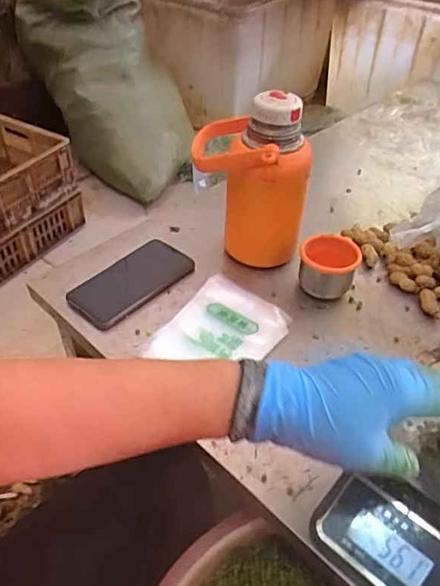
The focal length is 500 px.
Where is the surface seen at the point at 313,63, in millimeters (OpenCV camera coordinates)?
(402, -990, 2198)

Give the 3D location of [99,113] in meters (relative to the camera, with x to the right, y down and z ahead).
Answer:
(-0.391, -0.579, 1.629)

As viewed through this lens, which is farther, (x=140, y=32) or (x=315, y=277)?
(x=140, y=32)

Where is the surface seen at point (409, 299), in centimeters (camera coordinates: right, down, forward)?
(23.2, 0.9, 61.4)

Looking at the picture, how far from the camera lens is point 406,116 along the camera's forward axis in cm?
101.7

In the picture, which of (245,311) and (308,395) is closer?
(308,395)

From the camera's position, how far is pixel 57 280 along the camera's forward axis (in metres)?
0.626

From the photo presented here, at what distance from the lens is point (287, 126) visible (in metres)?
0.543

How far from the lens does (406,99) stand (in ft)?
3.453

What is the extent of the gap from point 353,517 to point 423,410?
11.9 cm

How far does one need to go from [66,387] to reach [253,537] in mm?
291

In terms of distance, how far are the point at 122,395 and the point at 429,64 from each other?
1880mm

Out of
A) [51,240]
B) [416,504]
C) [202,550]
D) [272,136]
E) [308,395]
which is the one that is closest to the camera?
[308,395]

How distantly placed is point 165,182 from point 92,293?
3.847 feet

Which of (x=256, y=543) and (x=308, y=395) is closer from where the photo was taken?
(x=308, y=395)

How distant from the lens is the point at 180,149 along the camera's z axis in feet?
5.489

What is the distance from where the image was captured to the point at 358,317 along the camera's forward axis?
59.2 cm

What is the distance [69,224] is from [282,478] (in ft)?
4.004

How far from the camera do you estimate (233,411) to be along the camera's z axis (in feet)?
0.999

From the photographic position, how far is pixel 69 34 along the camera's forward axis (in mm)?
1551

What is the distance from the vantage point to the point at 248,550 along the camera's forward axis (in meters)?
0.484

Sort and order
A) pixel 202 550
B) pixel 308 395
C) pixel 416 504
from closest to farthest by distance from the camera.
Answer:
pixel 308 395, pixel 416 504, pixel 202 550

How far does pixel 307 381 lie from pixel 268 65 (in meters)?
1.921
